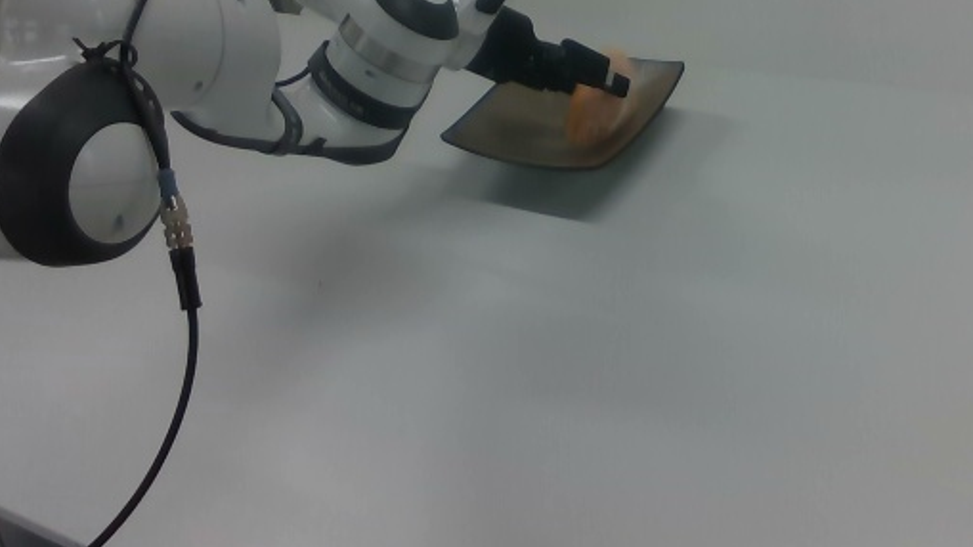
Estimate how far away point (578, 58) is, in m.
1.142
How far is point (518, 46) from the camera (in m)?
1.140
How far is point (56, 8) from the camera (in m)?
0.698
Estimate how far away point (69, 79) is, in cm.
65.8
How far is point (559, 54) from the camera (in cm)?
113.9
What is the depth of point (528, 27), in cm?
115.2
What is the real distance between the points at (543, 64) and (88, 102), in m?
0.567
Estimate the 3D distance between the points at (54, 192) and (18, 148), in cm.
3.1
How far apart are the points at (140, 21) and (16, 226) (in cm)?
15.6
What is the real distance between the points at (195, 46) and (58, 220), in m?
0.171
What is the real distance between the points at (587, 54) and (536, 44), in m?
0.052
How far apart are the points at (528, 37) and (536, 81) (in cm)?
7.6
